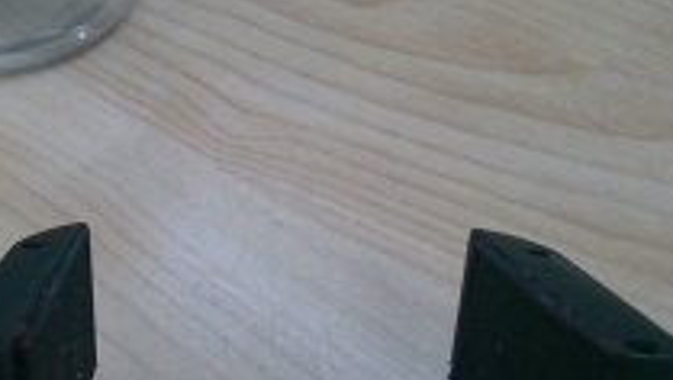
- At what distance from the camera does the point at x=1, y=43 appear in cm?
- 17.9 cm.
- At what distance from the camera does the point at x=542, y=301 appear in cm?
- 8.4 cm.
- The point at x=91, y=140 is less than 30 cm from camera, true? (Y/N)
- Y.
